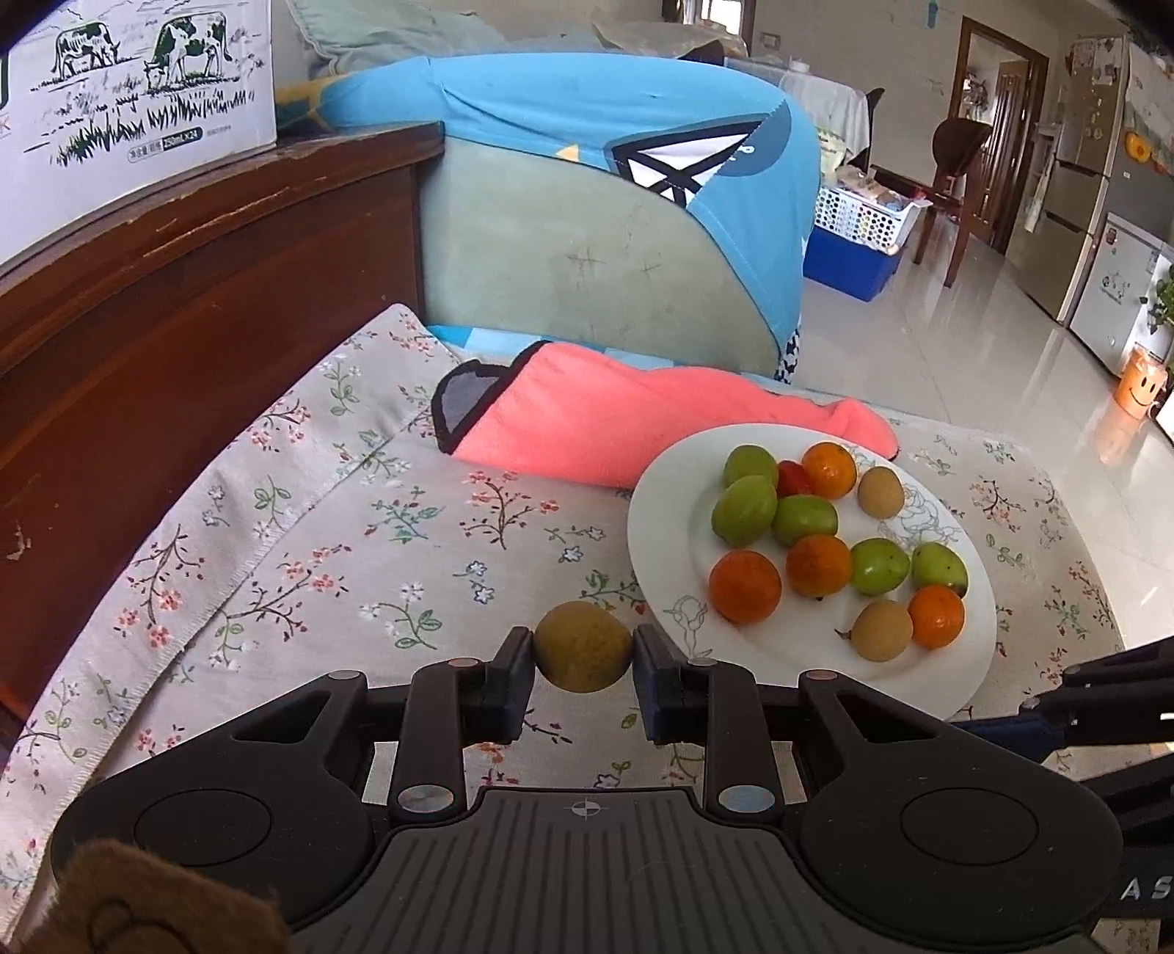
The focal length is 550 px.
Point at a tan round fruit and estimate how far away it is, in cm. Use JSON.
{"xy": [580, 643], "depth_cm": 14.1}
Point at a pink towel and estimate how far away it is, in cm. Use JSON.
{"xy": [569, 412], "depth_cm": 30.7}
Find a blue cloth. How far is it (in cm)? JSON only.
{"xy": [596, 111], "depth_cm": 31.9}
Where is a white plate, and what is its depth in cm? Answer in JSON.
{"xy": [674, 548], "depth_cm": 25.2}
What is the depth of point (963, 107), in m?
2.773
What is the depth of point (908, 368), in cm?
122.1
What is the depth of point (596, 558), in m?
0.260
